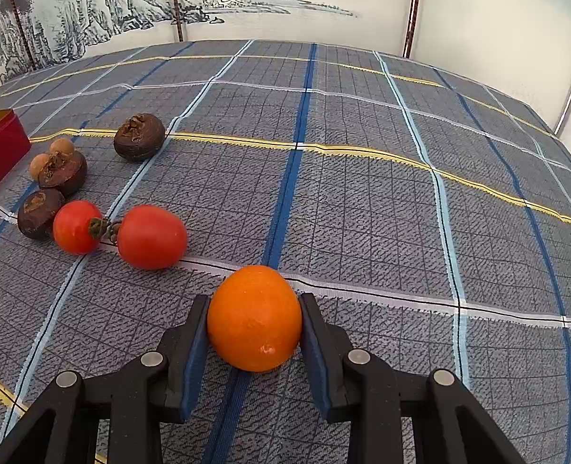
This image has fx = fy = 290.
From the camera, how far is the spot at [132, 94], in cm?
That's 27.3 cm.
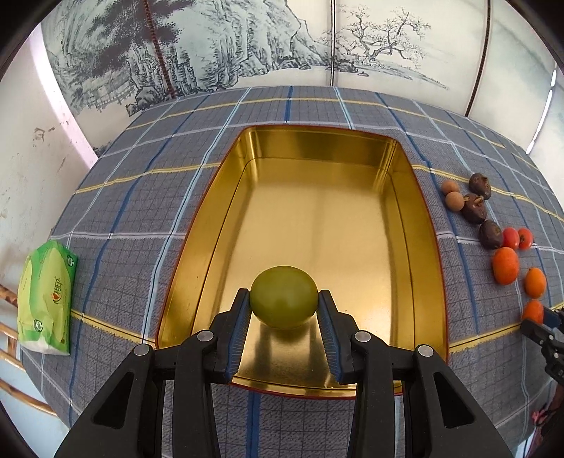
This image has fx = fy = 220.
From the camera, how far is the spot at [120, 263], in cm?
That's 18.8 cm.
